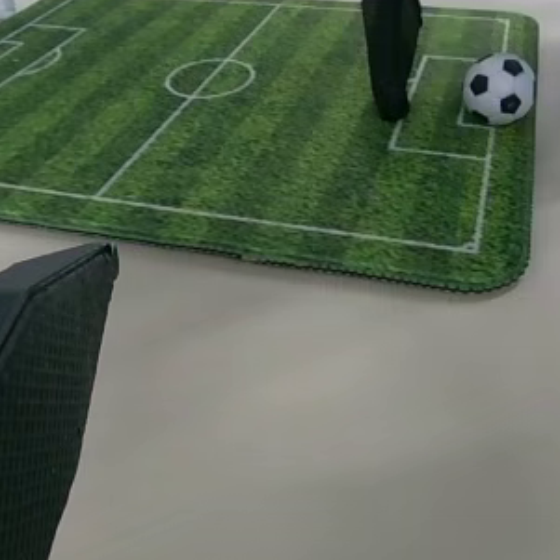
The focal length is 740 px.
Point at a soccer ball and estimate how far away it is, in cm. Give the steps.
Location: (501, 80)
Edge pixels: (499, 54), (499, 125)
Size in pixels = 125 - 54 = 71 px
Physical size ~ 2.2 cm
Distance = focal length * physical size / size in pixels = 740 * 2.2 / 71 = 22.9 cm
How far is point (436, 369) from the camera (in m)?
0.15
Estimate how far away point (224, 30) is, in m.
0.32
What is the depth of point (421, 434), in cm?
13.6
